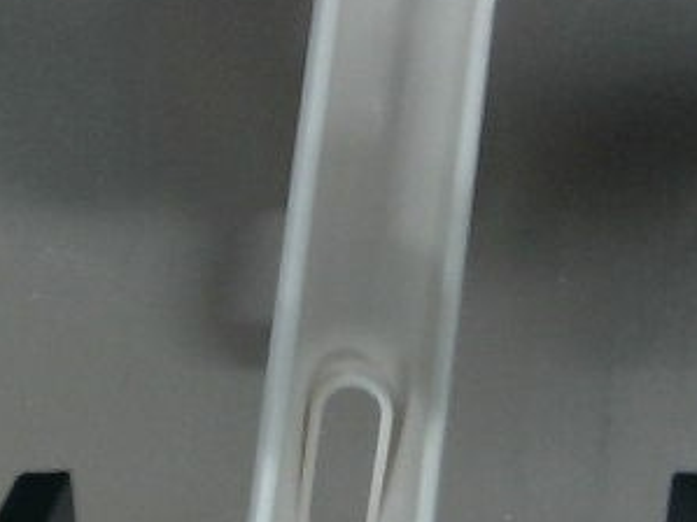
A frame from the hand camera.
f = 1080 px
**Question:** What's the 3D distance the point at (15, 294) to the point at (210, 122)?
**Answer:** Around 0.066 meters

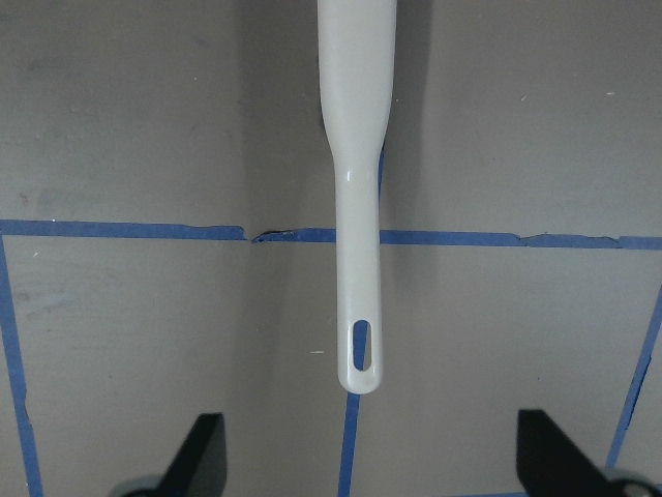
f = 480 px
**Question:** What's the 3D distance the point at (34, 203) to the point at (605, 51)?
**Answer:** Around 0.370 meters

